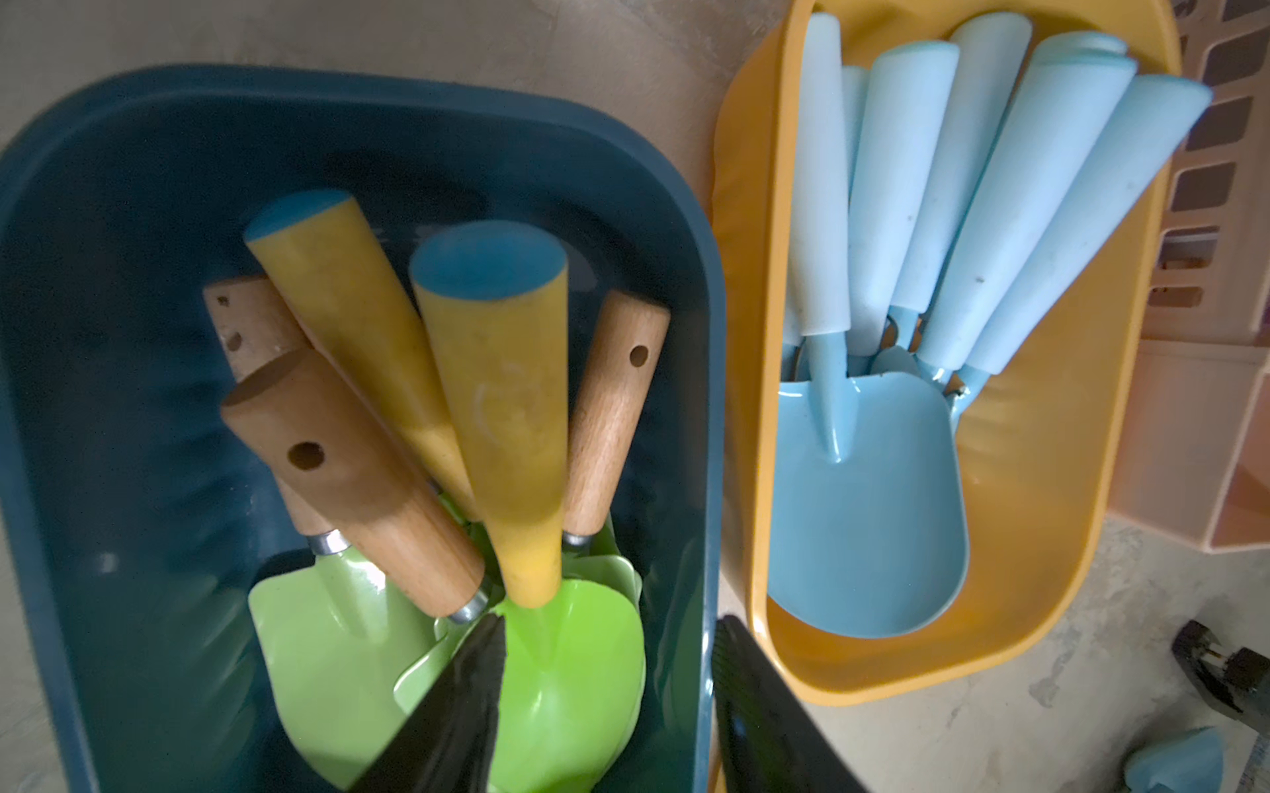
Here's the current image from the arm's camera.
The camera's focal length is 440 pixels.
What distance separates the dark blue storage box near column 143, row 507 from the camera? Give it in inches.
4.6

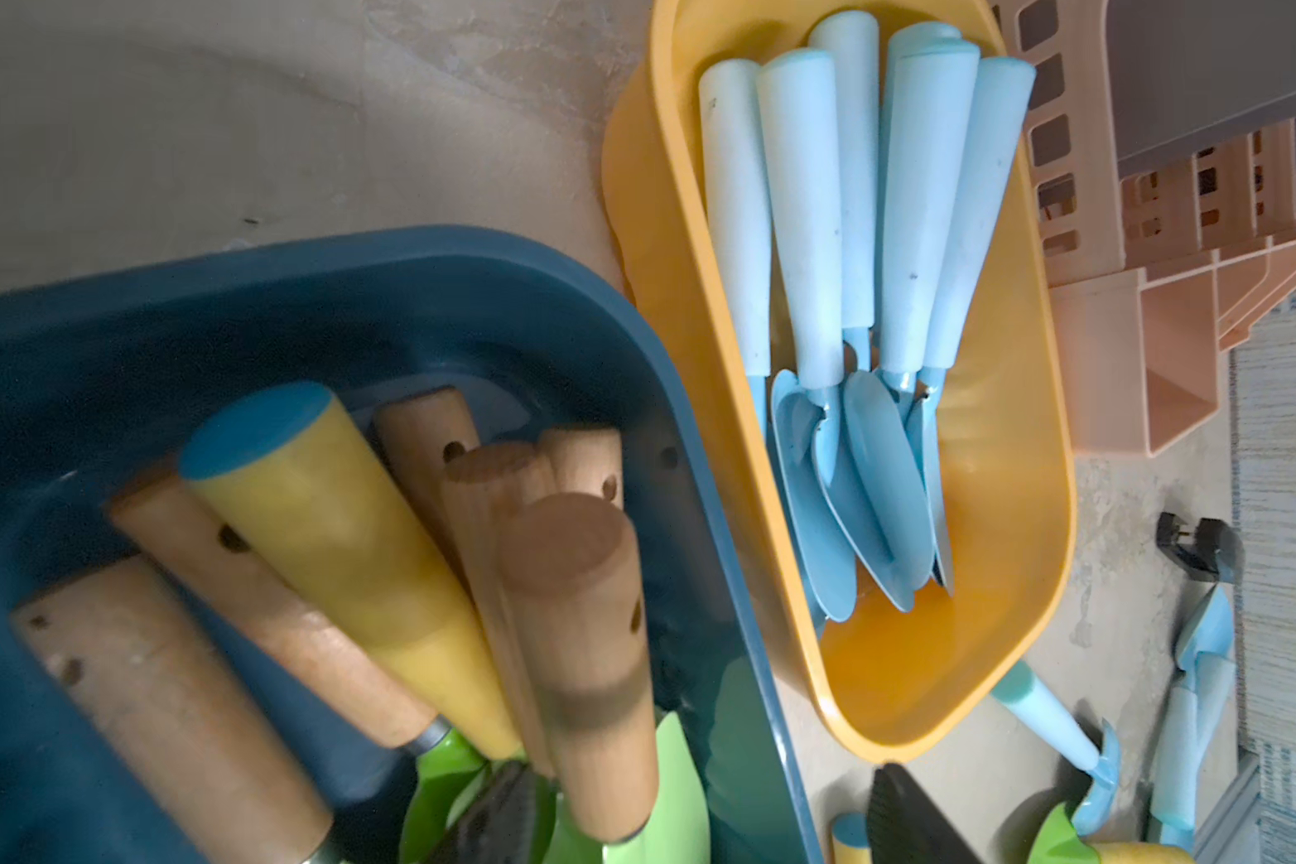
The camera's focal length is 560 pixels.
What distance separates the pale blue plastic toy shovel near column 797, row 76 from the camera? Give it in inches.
6.7

